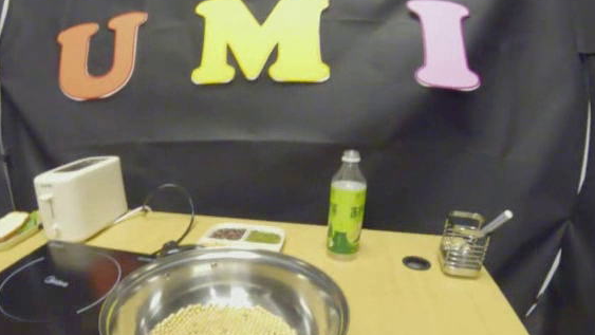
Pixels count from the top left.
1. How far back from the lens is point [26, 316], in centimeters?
27.9
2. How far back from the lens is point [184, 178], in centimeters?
90.1
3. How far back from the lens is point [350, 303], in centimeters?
45.5
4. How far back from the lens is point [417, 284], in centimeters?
51.3
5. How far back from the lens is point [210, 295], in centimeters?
41.2
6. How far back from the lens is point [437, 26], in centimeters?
78.5
